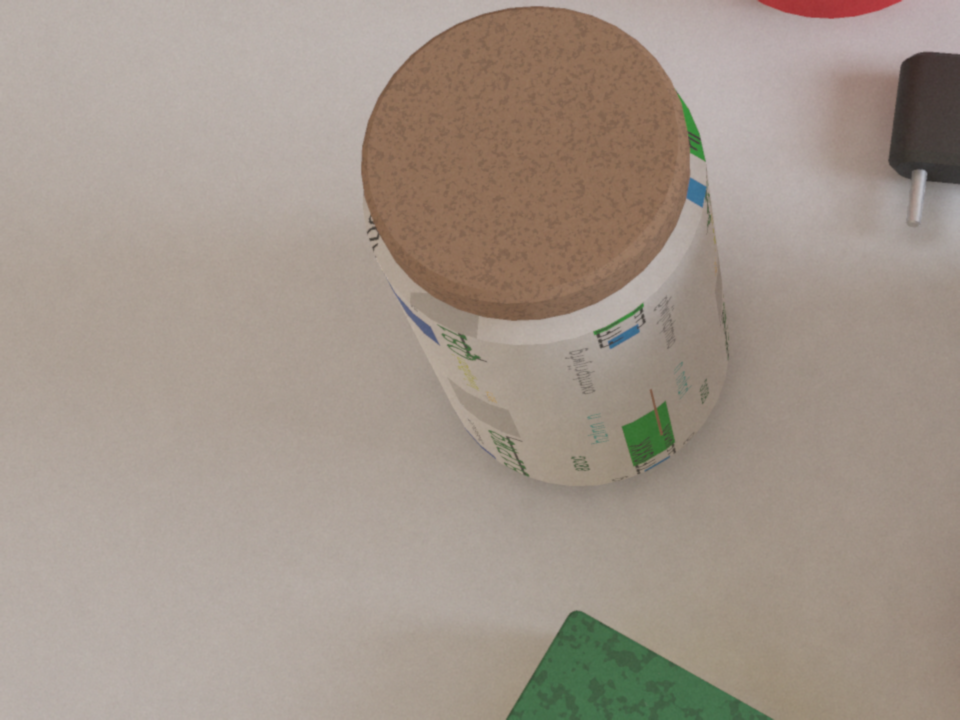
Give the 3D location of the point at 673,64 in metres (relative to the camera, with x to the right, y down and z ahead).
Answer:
(0.061, -0.093, 0.654)

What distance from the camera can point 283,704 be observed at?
601mm

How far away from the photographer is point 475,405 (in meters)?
0.561

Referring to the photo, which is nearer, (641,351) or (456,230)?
(456,230)

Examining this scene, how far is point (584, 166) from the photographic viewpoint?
49.0cm

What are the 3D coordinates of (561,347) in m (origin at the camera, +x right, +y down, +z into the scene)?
(0.020, -0.003, 0.501)

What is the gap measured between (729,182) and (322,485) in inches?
6.08

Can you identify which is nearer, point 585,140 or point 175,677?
point 585,140

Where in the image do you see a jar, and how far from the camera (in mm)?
[551, 241], 484 mm

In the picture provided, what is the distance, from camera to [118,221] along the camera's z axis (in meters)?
0.666

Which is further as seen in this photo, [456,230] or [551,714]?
[551,714]

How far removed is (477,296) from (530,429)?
84 mm

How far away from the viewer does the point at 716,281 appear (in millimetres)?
553

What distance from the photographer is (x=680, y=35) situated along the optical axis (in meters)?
0.657

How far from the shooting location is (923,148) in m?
0.611

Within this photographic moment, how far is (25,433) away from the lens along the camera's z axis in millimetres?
645

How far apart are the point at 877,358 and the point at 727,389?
0.146 feet

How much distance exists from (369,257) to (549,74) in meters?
0.160
